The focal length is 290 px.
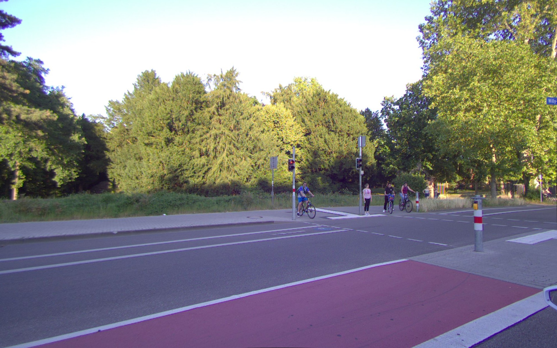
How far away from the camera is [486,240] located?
7092 mm

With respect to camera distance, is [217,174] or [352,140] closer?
[217,174]

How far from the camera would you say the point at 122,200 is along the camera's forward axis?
1476 centimetres

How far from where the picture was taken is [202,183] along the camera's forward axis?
1337 inches

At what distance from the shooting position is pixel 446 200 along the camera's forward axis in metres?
19.9

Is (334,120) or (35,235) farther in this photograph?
(334,120)

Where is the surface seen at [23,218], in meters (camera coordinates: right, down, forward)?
(-10.95, 1.72, 12.14)

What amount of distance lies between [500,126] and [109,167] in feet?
153

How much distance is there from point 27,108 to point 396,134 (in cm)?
4730

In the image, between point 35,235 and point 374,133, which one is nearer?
point 35,235

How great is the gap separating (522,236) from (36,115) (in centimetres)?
3515

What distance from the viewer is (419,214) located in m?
15.2

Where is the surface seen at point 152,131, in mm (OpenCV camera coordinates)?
(-14530, -4840, 32294)

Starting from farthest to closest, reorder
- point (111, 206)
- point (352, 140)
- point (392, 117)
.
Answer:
point (392, 117), point (352, 140), point (111, 206)

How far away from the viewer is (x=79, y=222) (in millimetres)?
11434

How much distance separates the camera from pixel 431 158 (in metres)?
47.2

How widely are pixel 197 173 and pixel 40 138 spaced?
20537 mm

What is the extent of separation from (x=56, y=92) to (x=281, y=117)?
28.4 metres

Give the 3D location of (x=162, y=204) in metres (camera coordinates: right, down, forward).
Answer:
(-6.43, 1.51, 15.50)

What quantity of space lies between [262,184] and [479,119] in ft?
72.5

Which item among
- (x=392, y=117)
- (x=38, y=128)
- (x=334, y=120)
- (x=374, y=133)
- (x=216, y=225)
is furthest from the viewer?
(x=374, y=133)

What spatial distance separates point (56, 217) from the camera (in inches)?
499

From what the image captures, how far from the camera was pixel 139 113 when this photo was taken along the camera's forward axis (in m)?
37.3
